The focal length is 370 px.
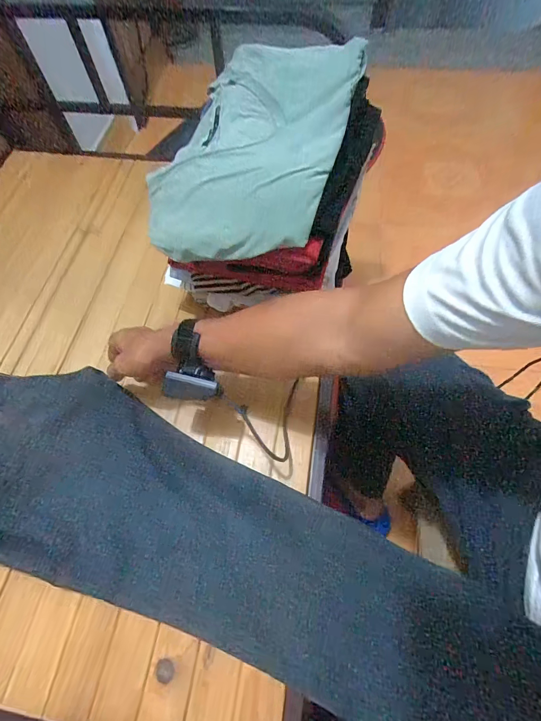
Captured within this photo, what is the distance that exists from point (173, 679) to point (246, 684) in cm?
7.9

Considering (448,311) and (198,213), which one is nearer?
(448,311)

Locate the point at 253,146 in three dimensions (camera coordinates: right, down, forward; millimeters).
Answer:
(-21, -259, 442)

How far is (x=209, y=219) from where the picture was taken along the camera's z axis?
1.375 feet

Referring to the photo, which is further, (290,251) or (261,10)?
(261,10)

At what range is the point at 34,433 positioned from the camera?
0.50 meters

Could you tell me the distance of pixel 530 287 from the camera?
0.22 m

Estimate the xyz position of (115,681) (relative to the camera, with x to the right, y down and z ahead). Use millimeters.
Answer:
(-169, 351, 399)

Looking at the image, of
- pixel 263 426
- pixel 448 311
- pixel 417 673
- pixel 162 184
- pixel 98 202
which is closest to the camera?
pixel 448 311

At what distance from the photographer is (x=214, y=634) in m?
0.40

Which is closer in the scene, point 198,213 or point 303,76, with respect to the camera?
point 198,213

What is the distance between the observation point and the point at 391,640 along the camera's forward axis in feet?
1.26

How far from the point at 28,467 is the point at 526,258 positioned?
0.58 metres

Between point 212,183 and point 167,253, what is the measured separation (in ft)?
0.32

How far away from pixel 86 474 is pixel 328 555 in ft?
1.07

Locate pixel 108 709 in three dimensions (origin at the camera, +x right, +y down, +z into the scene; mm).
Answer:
(-170, 367, 384)

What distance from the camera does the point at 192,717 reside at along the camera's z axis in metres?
0.38

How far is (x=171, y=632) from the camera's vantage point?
0.41 metres

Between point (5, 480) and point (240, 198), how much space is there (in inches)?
18.25

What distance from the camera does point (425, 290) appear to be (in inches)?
10.29

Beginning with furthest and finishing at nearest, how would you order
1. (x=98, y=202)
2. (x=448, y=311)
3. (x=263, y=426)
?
(x=98, y=202)
(x=263, y=426)
(x=448, y=311)

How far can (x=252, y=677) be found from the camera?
38.5 cm

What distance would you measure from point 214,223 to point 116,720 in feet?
1.77
